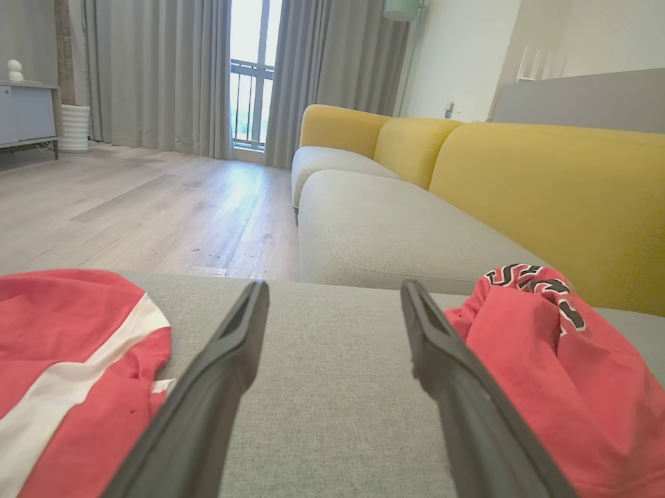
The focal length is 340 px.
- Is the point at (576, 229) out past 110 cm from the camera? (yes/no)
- no
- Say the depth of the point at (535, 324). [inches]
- 10.5 in
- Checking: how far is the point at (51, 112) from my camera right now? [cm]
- 223.5 cm
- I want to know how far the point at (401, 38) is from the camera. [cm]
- 334.9 cm
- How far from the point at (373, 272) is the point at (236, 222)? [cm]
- 125.8 cm
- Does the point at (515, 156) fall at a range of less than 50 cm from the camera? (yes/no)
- no
